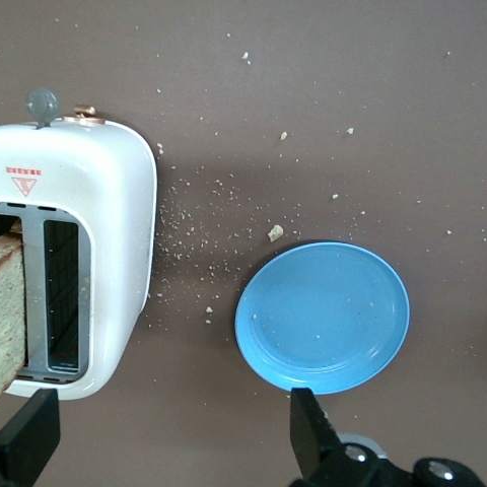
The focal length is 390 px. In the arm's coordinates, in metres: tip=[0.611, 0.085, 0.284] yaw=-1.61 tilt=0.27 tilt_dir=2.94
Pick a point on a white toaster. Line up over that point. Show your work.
White toaster: pixel (112, 203)
Where the gripper would land: (203, 212)
Error right in the image ~ -0.057 m
Error up in the image ~ 0.050 m
Image right, in the arm's axes = (cos(yaw), sin(yaw)) = (cos(-1.61), sin(-1.61)) = (-0.039, -0.999)
Image up, in the arm's axes = (-sin(yaw), cos(yaw)) = (0.999, -0.039)
Move = error right * image right + error up * image up = -0.057 * (-0.039, -0.999) + 0.050 * (0.999, -0.039) = (0.052, 0.055) m
Target = tip + move = (0.611, 0.085) + (0.052, 0.055) = (0.663, 0.140) m
Distance to move = sqrt(0.052**2 + 0.055**2) = 0.076 m
Lined up to begin with (within 0.02 m)? 0.076 >= 0.02, so no
